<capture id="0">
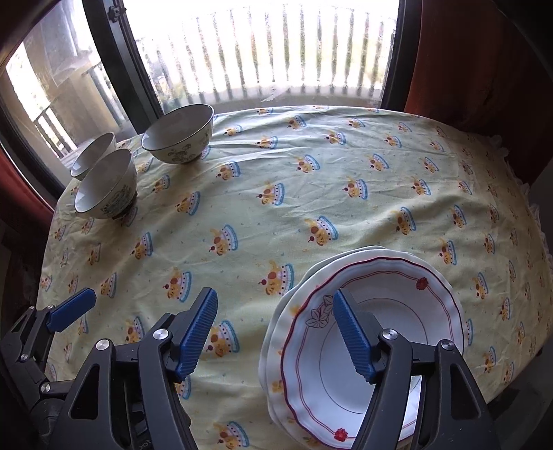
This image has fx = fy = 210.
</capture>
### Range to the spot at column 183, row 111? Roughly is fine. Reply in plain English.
The estimated depth of the spot at column 183, row 111 from the camera is 304 mm.

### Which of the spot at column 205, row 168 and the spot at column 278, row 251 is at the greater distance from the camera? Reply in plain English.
Between the spot at column 205, row 168 and the spot at column 278, row 251, the more distant from the lens is the spot at column 205, row 168.

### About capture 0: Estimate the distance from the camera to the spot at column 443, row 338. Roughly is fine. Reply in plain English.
The spot at column 443, row 338 sits 141 mm from the camera.

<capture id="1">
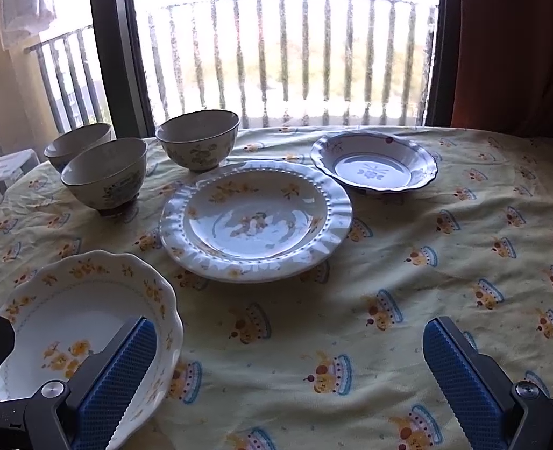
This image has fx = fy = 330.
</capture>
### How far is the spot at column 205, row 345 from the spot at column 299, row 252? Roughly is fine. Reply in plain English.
The distance from the spot at column 205, row 345 to the spot at column 299, row 252 is 114 mm.

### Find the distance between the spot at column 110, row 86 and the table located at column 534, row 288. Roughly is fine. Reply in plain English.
In the real scene, the spot at column 110, row 86 and the table located at column 534, row 288 are separated by 849 mm, point to point.

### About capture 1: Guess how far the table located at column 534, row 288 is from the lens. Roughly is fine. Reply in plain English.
Along the camera's viewing axis, the table located at column 534, row 288 is 272 mm out.

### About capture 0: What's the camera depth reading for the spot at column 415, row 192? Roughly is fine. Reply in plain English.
The estimated depth of the spot at column 415, row 192 from the camera is 264 mm.

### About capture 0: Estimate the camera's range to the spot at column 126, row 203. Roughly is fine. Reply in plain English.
The spot at column 126, row 203 has a depth from the camera of 255 mm.

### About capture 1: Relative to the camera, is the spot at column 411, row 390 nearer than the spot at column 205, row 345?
Yes.

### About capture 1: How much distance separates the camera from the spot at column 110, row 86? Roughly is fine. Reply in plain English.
Looking through the camera, the spot at column 110, row 86 is about 645 mm away.

